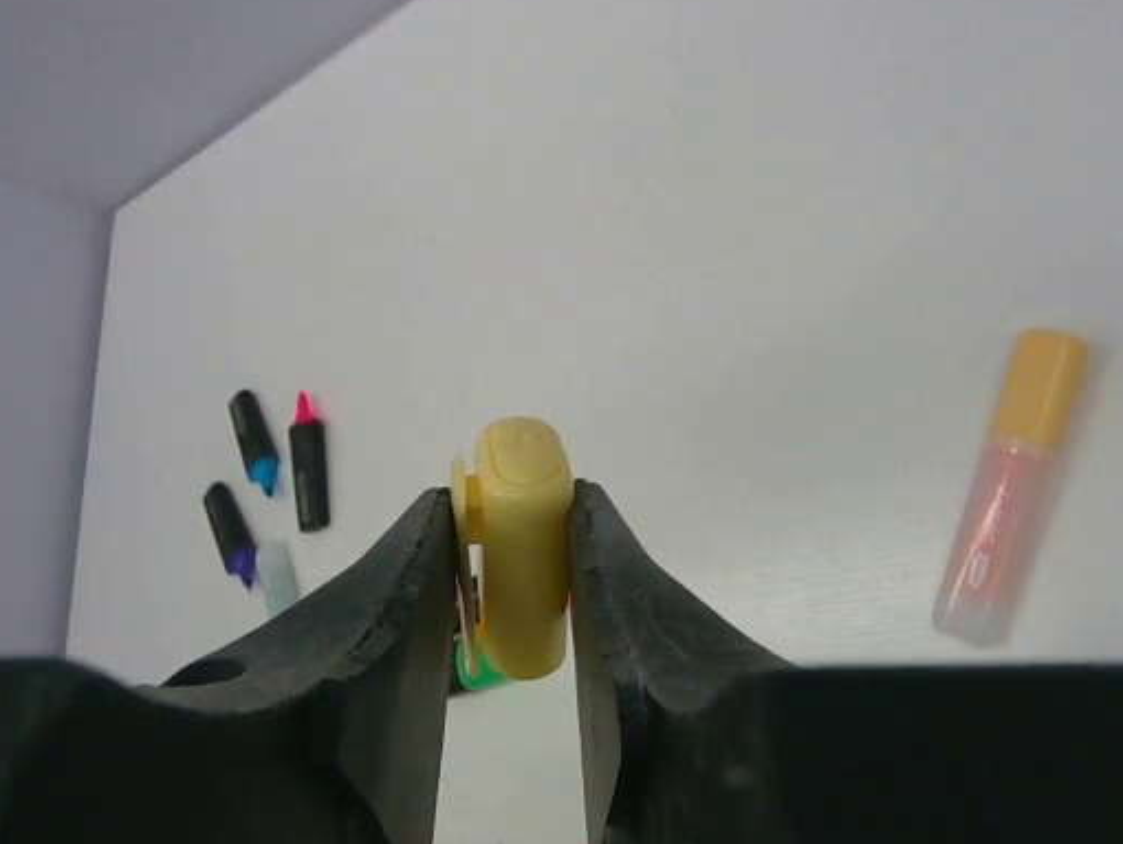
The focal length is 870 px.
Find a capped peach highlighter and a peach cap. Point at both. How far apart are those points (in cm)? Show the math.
Capped peach highlighter: pixel (1011, 490), depth ≈ 30.6 cm
Peach cap: pixel (1044, 380), depth ≈ 30.6 cm
Difference across the image ≈ 4.1 cm
Depth difference = 30.6 − 30.6 = 0.0 cm
Distance = √(difference across the image² + depth difference²) = √(4.1² + 0.0²) = 4.1 cm
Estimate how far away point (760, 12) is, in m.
0.438
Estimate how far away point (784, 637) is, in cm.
36.2
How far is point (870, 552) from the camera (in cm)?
34.7
